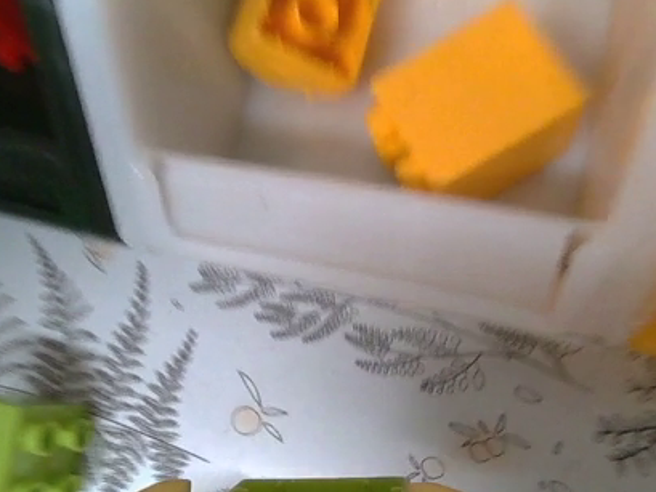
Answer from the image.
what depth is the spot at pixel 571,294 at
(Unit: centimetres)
The spot at pixel 571,294 sits about 12.6 centimetres away.
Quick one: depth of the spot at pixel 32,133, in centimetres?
Roughly 15.3 centimetres from the viewpoint.
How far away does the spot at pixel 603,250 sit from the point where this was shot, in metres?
About 0.118 metres from the camera.
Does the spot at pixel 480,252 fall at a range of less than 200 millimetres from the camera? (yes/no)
Yes.
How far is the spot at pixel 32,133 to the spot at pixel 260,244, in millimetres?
Estimated: 64 millimetres.
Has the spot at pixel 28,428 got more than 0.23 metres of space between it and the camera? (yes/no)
No.
